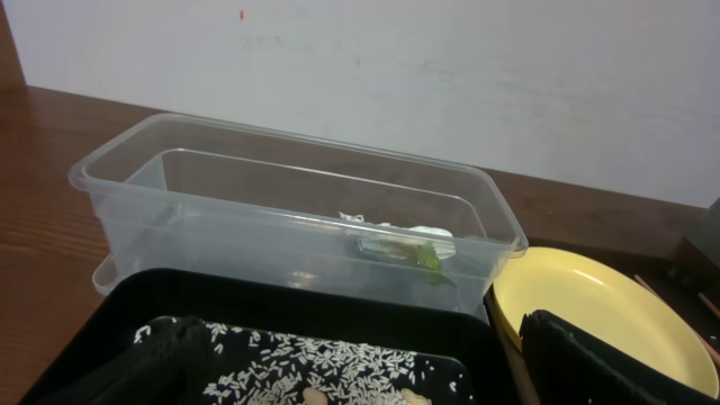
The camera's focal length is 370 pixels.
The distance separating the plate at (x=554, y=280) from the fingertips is 35.7 cm.
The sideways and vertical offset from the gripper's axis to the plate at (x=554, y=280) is 20.3 cm right and 17.1 cm down.
